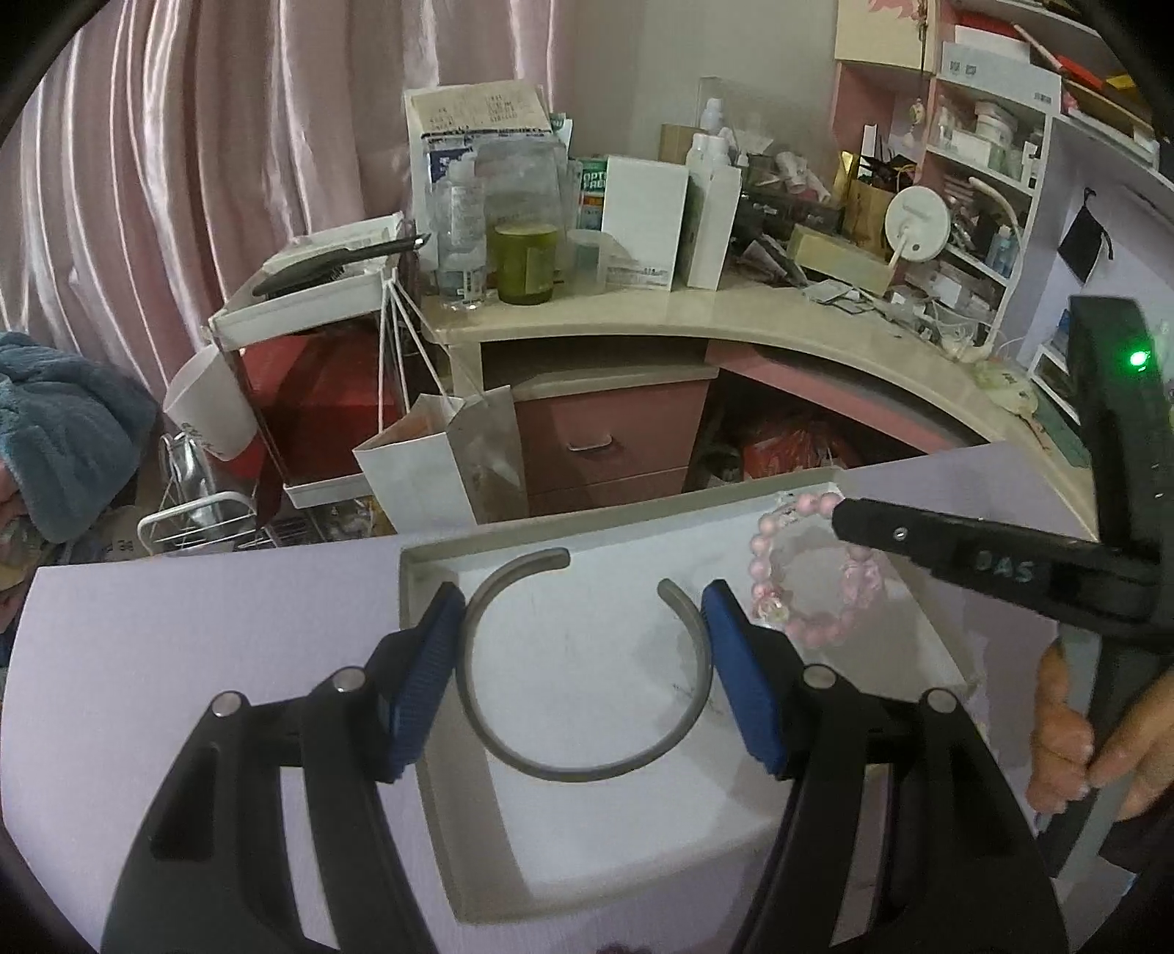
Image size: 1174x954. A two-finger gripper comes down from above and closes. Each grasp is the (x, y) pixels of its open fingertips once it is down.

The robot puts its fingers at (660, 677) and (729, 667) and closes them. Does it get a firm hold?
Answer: Yes

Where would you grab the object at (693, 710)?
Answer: [[653, 669], [737, 658]]

